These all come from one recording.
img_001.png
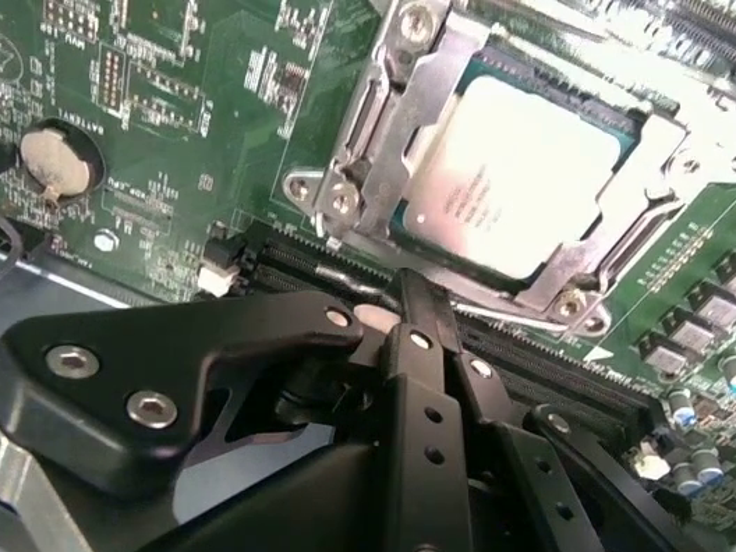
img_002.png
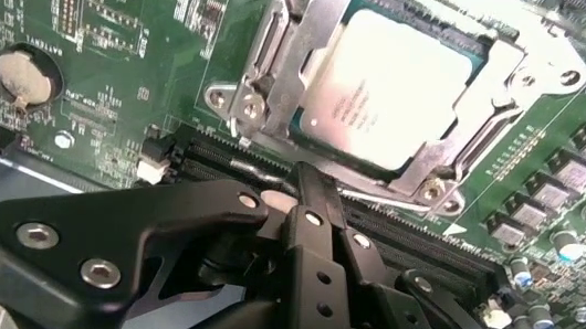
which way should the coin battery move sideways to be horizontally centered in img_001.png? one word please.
Right
